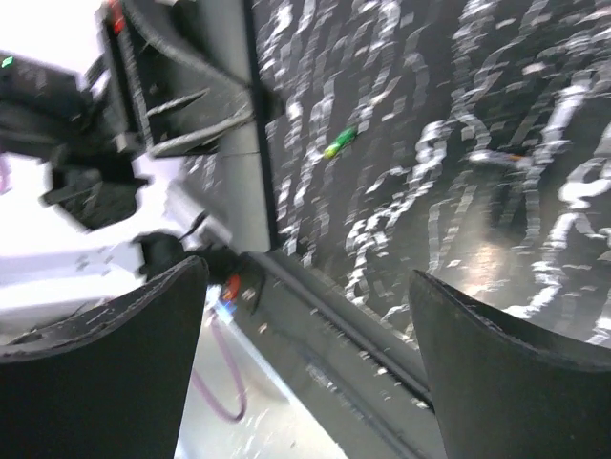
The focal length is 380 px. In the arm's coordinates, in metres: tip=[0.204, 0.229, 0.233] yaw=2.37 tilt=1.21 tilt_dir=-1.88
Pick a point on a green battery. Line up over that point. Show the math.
Green battery: pixel (347, 136)
Where the gripper would land: (521, 277)
Offset right in the image ≈ -0.165 m
Offset up in the image ≈ 0.159 m
Image right, in the arm's axes = (cos(yaw), sin(yaw)) = (cos(2.37), sin(2.37)) = (-0.717, 0.697)
Image up, in the arm's axes = (-sin(yaw), cos(yaw)) = (-0.697, -0.717)
Move = offset right × image right + offset up × image up = -0.165 × (-0.717, 0.697) + 0.159 × (-0.697, -0.717) = (0.007, -0.229) m
Goal = tip + move = (0.204, 0.229) + (0.007, -0.229) = (0.211, 0.000) m
Length of the move = √(0.007² + (-0.229)²) = 0.229 m
Lined up to begin with (within 0.02 m)? 0.229 ≥ 0.02, so no
